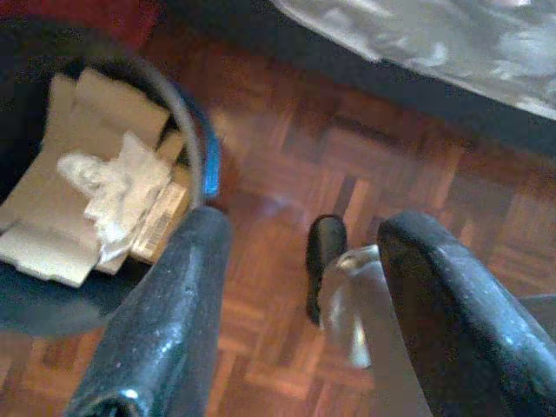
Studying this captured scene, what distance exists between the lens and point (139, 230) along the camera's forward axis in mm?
468

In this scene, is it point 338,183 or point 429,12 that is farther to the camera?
point 338,183

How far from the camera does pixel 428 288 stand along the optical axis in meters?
0.071

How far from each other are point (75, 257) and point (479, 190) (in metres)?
0.682

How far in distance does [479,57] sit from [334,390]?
606mm

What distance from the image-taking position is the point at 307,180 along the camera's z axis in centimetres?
64.8

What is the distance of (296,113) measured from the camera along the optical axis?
643mm

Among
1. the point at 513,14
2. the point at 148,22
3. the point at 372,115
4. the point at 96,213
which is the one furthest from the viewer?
the point at 372,115

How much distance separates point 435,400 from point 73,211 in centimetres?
48.6

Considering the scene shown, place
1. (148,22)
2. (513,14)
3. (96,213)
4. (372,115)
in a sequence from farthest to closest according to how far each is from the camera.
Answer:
(372,115) > (148,22) > (96,213) > (513,14)

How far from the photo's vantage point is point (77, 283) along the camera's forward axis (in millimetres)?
423

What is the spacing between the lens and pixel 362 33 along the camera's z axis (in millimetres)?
394

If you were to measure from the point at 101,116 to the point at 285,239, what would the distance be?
35.9cm

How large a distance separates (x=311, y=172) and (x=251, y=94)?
17.9 cm

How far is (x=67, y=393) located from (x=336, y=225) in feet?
1.965

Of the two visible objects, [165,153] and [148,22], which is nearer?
[165,153]

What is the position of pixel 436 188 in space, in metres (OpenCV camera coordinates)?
(0.295, -0.036, 0.659)

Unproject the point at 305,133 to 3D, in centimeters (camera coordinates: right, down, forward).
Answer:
(4.6, -13.6, 64.6)

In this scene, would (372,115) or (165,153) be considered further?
(372,115)

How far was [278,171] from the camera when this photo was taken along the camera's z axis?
0.648 m

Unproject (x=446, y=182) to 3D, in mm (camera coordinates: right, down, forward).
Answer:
(314, -46, 660)

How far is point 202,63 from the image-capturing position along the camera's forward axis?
2.057 feet

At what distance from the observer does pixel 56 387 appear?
65.6 cm
